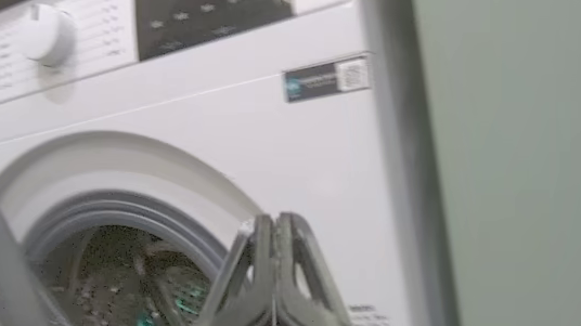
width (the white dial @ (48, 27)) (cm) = 5.8
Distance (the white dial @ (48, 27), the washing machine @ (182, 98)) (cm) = 16.1
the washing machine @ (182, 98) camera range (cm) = 47.0
